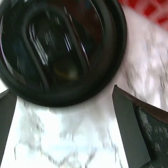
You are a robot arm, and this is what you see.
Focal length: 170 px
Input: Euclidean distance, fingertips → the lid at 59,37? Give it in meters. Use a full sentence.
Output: The lid at 59,37 is located 0.064 m from the end effector's fingertips.
